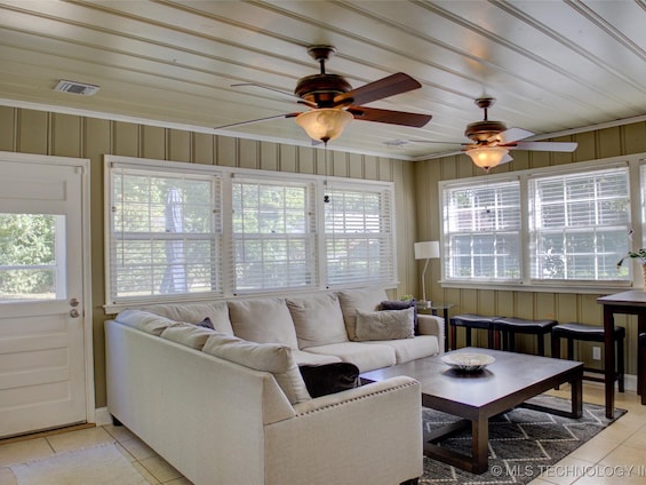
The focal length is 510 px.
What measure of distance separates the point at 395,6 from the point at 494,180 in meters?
3.69

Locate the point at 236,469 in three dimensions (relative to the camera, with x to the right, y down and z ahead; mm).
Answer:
(-390, 1020, 2309)

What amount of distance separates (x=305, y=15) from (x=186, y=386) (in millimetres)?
1993

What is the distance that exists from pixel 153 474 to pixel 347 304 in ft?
8.33

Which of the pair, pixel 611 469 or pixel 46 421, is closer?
pixel 611 469

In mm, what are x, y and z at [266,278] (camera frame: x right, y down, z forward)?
(-552, 356, 5066)

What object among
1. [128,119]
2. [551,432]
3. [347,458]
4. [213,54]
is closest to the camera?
[347,458]

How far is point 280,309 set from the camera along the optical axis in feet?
15.3

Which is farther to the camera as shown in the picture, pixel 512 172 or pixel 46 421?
pixel 512 172

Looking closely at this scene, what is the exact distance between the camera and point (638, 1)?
7.91 feet

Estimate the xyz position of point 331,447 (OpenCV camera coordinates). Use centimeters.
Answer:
(4, 93, 231)

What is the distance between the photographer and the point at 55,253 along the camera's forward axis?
3.96 metres

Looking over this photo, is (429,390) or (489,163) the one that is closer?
(429,390)

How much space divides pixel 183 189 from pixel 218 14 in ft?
7.61

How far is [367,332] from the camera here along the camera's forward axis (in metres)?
4.90

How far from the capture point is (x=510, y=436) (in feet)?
11.6

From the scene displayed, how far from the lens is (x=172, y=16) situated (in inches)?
97.3

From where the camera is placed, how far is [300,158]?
5381 mm

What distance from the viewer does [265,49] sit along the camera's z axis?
114 inches

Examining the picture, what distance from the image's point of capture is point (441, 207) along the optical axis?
20.4 ft

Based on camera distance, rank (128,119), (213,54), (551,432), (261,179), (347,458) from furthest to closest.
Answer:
(261,179) → (128,119) → (551,432) → (213,54) → (347,458)

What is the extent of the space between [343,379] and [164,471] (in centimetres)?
145

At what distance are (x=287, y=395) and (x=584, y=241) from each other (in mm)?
3914
